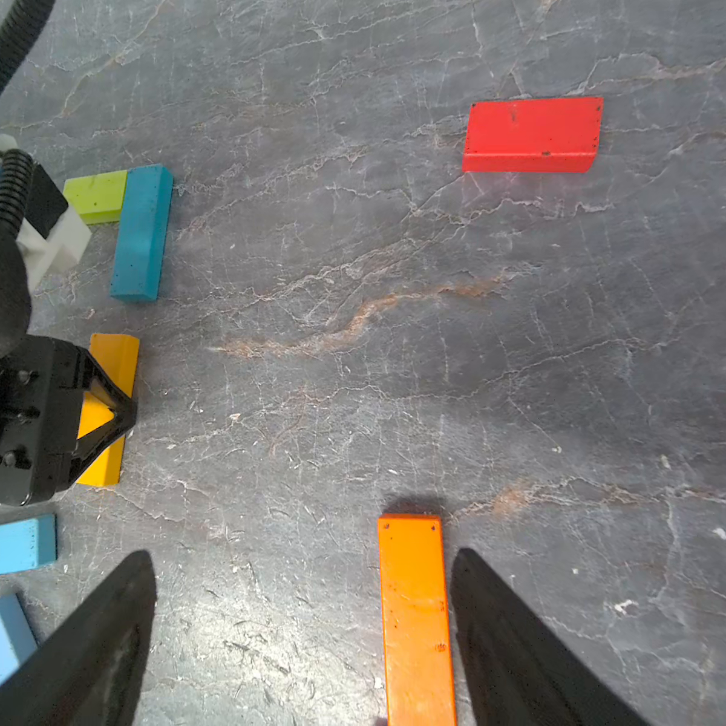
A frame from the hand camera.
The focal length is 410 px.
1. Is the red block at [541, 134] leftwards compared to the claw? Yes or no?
no
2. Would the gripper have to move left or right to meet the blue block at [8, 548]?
left
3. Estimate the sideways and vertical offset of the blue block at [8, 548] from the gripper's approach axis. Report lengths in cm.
left 19.5, down 13.9
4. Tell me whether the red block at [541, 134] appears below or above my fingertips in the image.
above
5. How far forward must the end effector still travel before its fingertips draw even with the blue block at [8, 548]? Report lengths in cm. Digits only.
12.0
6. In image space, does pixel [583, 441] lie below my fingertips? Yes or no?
no
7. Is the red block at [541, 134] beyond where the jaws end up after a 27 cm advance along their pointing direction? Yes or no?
no
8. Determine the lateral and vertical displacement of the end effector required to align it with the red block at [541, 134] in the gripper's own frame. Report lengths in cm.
right 11.8, up 8.8
